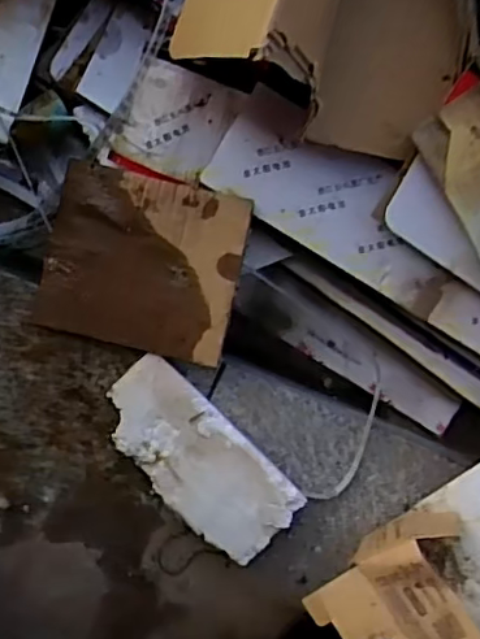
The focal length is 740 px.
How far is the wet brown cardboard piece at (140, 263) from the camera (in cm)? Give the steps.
Endpoints: (49, 239), (236, 286)
Actual size ≈ 14.9 cm
Size in pixels = √((236 - 49)² + (286 - 239)²) = 193 px
Distance from the camera = focal length · actual size / size in pixels = 740 · 14.9 / 193 = 57.1 cm
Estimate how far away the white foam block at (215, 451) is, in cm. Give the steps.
Endpoints: (115, 382), (273, 536)
Actual size ≈ 17.6 cm
Size in pixels = √((273 - 115)² + (536 - 382)²) = 221 px
Distance from the camera = focal length · actual size / size in pixels = 740 · 17.6 / 221 = 58.9 cm
